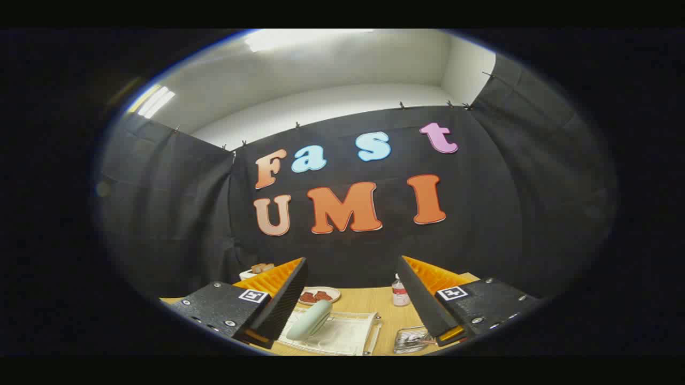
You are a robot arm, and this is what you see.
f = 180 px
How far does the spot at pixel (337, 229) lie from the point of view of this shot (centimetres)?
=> 77.5 cm
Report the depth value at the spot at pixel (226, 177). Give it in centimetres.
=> 99.6 cm
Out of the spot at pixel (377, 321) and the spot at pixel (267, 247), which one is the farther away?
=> the spot at pixel (267, 247)
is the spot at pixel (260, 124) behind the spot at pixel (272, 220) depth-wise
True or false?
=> true
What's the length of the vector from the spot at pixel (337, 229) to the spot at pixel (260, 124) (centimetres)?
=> 115.1 cm
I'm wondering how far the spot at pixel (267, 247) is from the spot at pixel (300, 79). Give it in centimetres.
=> 152.0 cm
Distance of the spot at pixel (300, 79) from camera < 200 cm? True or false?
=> true
